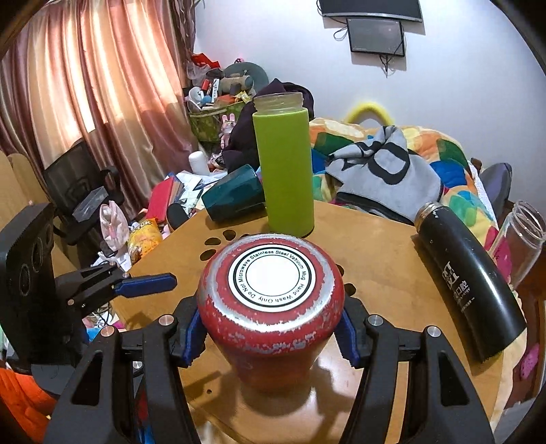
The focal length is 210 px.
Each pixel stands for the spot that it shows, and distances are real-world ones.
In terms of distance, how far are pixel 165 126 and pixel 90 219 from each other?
3.286 feet

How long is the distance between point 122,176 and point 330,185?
5.376 ft

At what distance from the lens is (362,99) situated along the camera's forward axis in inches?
52.68

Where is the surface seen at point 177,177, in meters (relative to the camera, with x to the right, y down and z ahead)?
(-0.424, -0.202, 0.864)

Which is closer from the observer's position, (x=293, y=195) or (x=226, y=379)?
(x=226, y=379)

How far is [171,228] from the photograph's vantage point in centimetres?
66.0

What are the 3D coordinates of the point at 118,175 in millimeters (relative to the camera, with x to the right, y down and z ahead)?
(-973, -299, 1046)

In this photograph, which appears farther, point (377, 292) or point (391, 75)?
point (391, 75)

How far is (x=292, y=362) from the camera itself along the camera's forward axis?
0.237 feet

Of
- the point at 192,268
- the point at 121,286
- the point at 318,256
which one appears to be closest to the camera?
the point at 318,256

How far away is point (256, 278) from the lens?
3.10 inches

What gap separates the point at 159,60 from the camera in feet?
4.06

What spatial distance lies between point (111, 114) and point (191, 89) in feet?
2.73

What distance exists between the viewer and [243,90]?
154.3cm

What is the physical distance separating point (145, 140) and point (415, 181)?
1.78 metres

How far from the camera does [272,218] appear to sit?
27.6cm

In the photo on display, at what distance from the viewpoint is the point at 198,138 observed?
1832 mm

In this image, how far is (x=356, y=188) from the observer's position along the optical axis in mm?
416

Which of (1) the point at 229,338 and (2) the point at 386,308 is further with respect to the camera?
(2) the point at 386,308

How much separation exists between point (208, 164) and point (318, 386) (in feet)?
3.69

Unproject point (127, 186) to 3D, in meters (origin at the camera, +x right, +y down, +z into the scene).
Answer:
(-1.213, -0.306, 1.442)

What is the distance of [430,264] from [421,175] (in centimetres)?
30.3

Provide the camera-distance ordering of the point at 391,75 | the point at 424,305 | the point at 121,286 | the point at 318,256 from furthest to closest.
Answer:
the point at 391,75
the point at 424,305
the point at 121,286
the point at 318,256
